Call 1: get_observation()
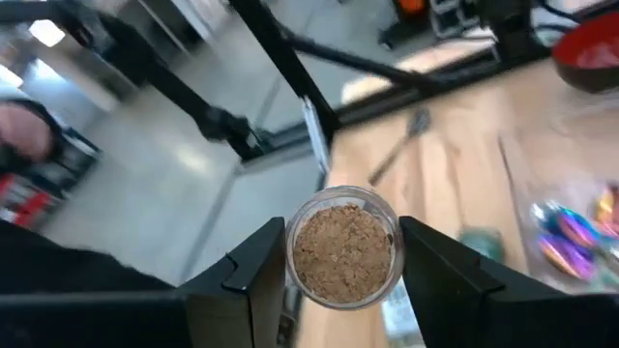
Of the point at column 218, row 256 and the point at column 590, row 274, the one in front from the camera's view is the point at column 590, row 274.
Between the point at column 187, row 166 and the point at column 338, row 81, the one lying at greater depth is the point at column 187, row 166.
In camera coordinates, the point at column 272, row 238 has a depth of 0.3 ft.
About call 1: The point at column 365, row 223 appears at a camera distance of 0.3 ft.
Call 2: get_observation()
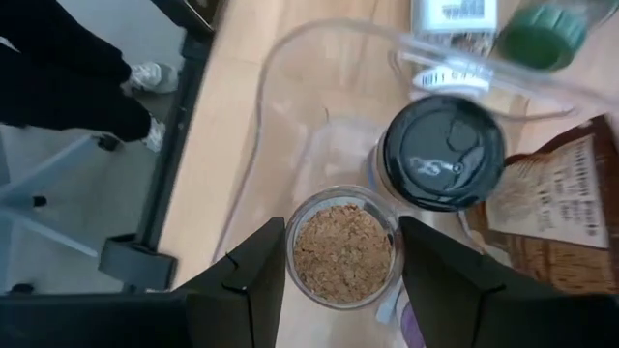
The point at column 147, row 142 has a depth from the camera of 3.3 ft.
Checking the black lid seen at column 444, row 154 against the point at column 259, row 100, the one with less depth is the black lid seen at column 444, row 154.
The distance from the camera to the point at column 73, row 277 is 3.6 ft.
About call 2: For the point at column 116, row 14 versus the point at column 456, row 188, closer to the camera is the point at column 456, row 188.
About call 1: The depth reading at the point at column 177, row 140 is 13.2 ft.
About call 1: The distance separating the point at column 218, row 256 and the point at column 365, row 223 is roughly 6.8 ft.
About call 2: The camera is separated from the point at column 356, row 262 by 0.3 ft.
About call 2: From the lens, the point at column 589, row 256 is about 0.4 ft away.
